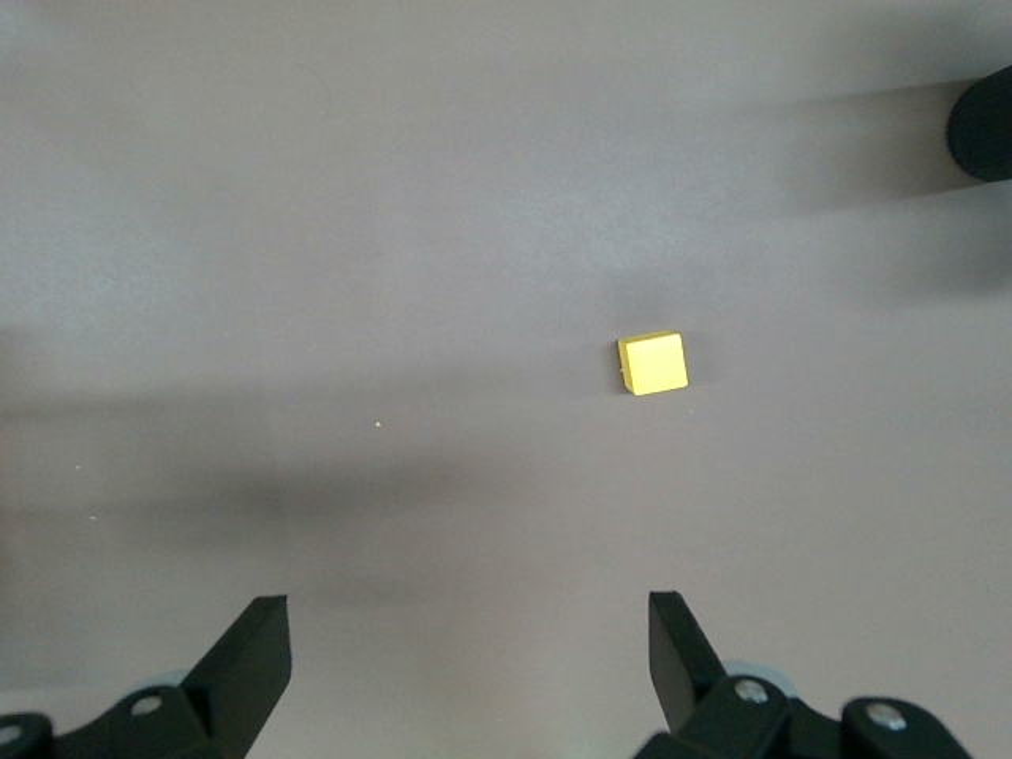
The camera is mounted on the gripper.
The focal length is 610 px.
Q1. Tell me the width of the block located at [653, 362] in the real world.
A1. 5.9 cm

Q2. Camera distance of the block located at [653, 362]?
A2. 54.4 cm

